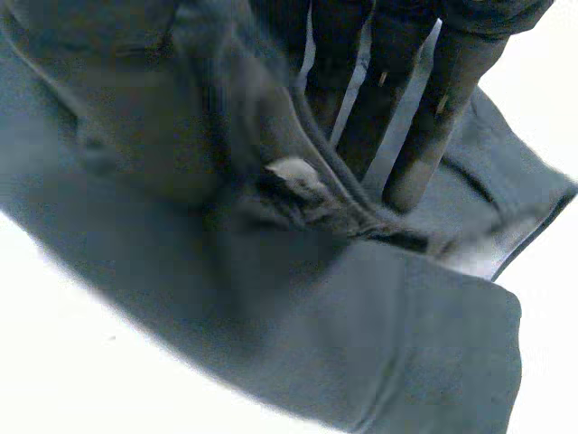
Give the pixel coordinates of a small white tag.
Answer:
[294, 173]

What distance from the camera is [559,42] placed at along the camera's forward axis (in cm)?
50.4

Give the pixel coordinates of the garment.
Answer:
(298, 308)
